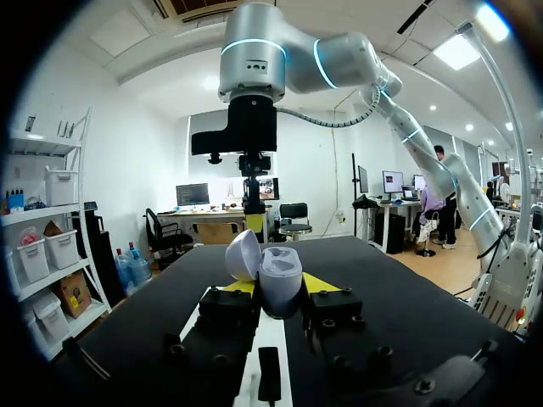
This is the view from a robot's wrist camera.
* **depth of point x=221, y=125:** 2.78m
* **distant one of point x=335, y=329, point x=134, y=225:** Point x=134, y=225
* **point x=170, y=160 distance from lens:** 2.69m
* **line length point x=342, y=214 to point x=366, y=223:** 0.47m
* **farther from camera (point x=383, y=244 vs point x=342, y=214):** Point x=342, y=214
